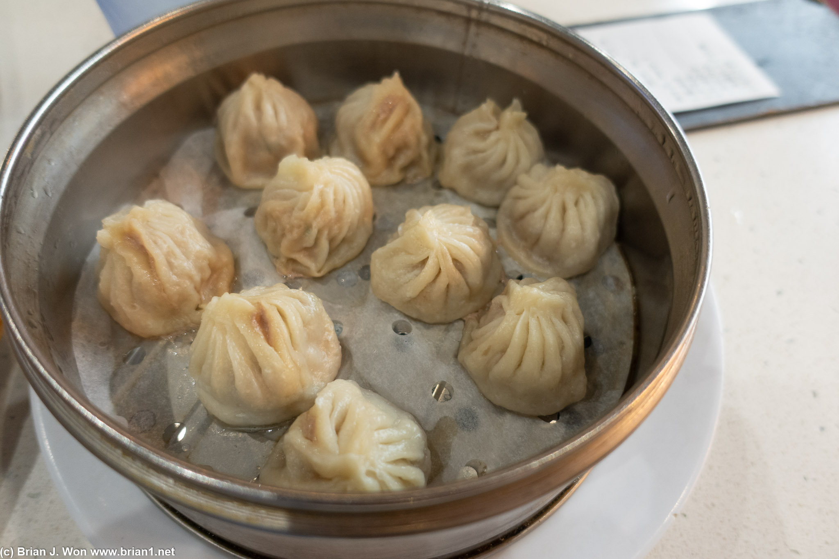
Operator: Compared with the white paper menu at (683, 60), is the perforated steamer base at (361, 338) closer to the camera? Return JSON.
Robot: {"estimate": true}
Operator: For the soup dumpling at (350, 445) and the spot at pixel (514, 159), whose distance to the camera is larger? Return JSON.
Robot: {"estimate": "spot at pixel (514, 159)"}
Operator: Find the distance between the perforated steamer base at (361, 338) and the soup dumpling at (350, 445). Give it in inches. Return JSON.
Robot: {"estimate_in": 2.0}
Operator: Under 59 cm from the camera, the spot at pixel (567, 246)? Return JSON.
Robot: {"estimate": true}
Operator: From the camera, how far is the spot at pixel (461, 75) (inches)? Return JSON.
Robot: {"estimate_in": 11.7}
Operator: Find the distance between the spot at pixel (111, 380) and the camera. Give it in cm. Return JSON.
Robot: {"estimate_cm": 22.5}
